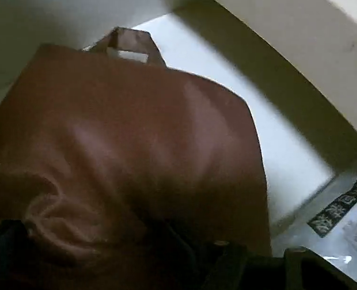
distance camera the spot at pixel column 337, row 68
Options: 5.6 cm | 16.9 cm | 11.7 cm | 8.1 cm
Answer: 16.9 cm
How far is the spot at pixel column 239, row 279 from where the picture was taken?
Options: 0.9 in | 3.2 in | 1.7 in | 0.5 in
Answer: 3.2 in
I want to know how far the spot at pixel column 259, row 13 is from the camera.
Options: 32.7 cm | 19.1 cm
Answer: 19.1 cm
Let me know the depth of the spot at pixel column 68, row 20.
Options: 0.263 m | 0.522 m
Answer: 0.263 m
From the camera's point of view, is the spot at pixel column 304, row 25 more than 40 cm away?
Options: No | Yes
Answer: No
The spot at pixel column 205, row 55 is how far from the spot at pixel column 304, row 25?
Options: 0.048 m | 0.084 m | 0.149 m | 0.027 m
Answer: 0.149 m
